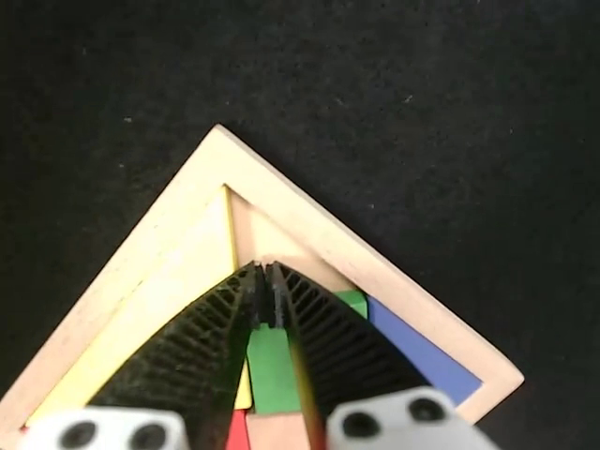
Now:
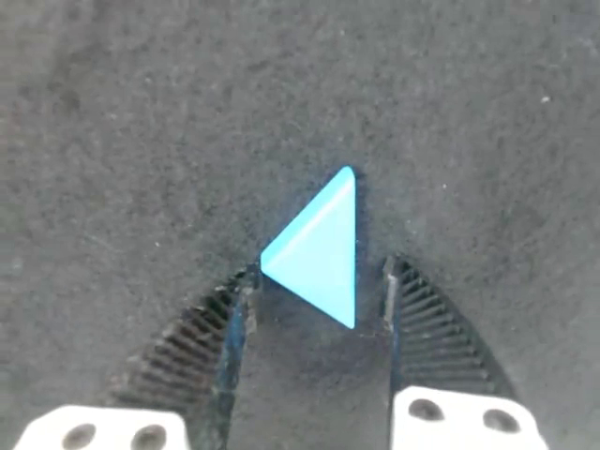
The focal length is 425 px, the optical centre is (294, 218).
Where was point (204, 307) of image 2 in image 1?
on the gripper
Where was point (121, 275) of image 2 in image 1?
out of view
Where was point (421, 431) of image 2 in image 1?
on the gripper
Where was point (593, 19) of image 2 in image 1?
out of view
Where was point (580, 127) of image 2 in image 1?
out of view
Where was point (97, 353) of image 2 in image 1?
out of view
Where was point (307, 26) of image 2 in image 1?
out of view
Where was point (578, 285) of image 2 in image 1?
out of view
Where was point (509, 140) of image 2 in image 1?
out of view
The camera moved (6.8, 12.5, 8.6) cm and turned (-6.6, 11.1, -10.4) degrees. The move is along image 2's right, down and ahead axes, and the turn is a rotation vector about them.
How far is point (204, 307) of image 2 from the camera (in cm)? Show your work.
Same point in image 1: it moves with the camera, so can't triangulate
Estimated depth ≈ 10.4 cm
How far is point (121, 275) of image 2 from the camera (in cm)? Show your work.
Same point in image 1: out of view, so can't triangulate
Estimated depth ≈ 11.9 cm
